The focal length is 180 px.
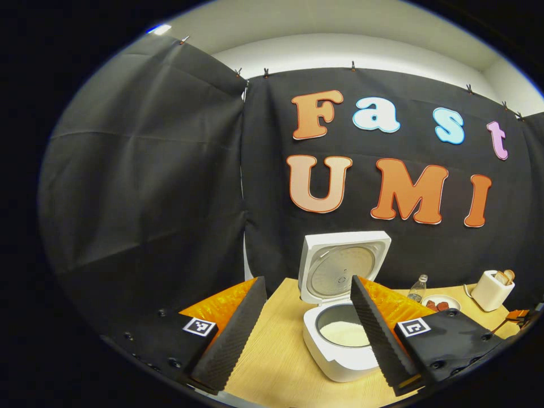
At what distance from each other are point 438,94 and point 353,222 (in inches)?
38.23

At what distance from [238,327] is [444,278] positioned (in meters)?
1.075

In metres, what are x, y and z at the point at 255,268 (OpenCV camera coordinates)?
(-0.122, 0.464, 1.101)

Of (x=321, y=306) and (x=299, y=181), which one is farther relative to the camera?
(x=299, y=181)

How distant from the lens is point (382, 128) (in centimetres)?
66.8

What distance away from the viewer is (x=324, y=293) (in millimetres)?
418

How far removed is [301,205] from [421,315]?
0.855 m

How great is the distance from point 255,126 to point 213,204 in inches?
21.73

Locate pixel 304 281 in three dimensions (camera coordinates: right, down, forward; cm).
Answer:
(6.7, 20.7, 38.4)

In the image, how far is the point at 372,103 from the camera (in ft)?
2.204

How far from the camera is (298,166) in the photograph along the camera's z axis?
88.6cm

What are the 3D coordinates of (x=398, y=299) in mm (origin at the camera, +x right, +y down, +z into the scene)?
(78, 72, 81)

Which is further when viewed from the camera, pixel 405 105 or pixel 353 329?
pixel 405 105

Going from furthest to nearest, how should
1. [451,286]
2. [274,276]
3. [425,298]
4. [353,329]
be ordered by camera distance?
1. [274,276]
2. [451,286]
3. [425,298]
4. [353,329]

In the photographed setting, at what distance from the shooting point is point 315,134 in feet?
2.700

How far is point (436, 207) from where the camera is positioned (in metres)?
0.572

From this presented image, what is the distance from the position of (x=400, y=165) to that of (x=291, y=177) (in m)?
0.538

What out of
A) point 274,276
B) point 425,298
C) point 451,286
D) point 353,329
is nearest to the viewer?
point 353,329

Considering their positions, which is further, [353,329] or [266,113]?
[266,113]

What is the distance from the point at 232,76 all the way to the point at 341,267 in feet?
4.032

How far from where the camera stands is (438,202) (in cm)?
56.3

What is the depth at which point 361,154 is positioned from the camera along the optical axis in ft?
2.386

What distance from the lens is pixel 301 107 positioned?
84.3 cm
